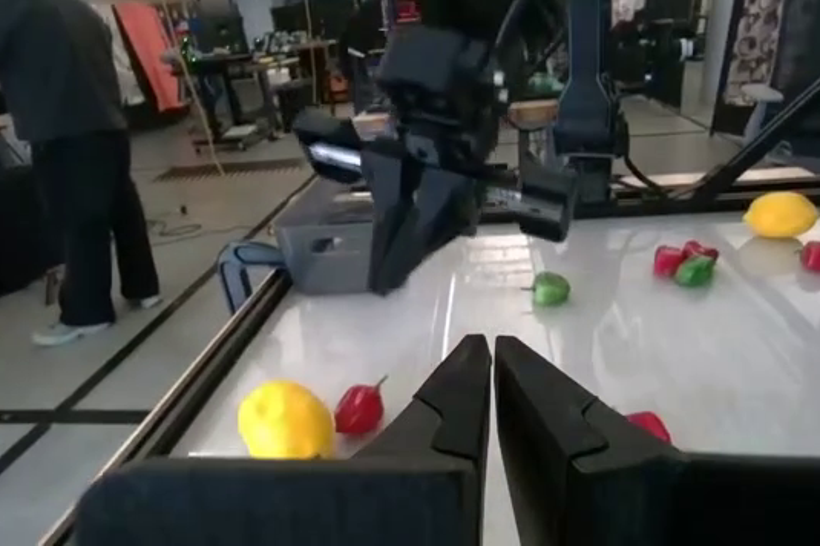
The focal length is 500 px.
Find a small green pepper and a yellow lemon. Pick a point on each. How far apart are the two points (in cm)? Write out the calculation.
Small green pepper: at (549, 287), depth ≈ 46.7 cm
Yellow lemon: at (284, 416), depth ≈ 29.6 cm
Gap across the image ≈ 20.6 cm
Depth gap = 46.7 − 29.6 = 17.1 cm
Straight-line distance = √(gap across the image² + depth gap²) = √(20.6² + 17.1²) = 26.8 cm
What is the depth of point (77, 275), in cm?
212.2
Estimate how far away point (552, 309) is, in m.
0.47
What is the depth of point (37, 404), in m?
1.79
